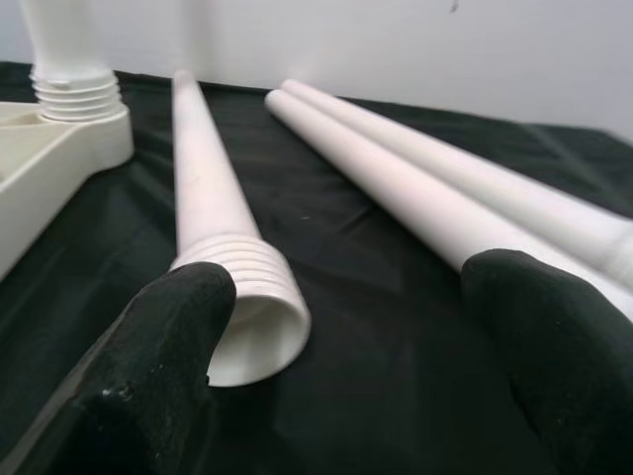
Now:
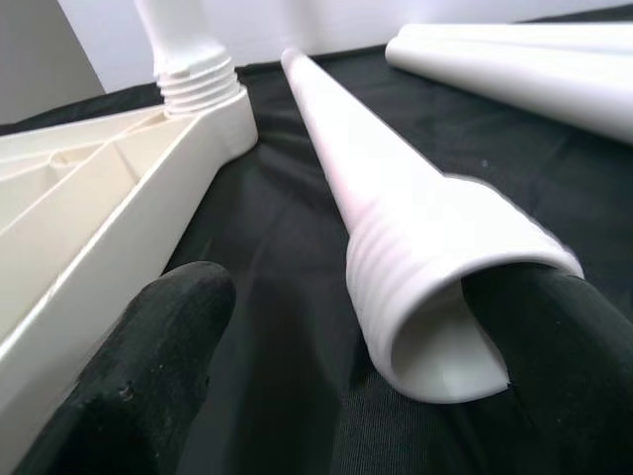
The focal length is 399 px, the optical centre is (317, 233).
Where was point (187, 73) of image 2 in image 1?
[67, 87]
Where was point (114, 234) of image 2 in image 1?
out of view
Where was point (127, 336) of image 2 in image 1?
on the gripper
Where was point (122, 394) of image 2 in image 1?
on the gripper
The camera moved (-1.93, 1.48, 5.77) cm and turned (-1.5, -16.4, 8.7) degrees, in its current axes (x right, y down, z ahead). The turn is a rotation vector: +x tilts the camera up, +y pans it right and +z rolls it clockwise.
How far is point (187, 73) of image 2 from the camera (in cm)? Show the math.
Match in image 1: (67, 87)
Lens distortion: small
With the camera's turn undone = (67, 87) rotated by (1.5, 16.4, -8.7) degrees = (187, 121)
Parallax in y = 121 - 73 = 48 px
Pixels from centre = 121 - 233 = -112 px
Depth = (focal length × move down - pixels from centre × move ahead) / parallax = (399 × 1.48 - (-112) × 5.77) / 48 = (590.52 - (-646.24)) / 48 = 1236.76 / 48 = 25.8 cm
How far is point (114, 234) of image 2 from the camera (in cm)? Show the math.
Match in image 1: out of view, so can't triangulate
Estimated depth ≈ 15.1 cm
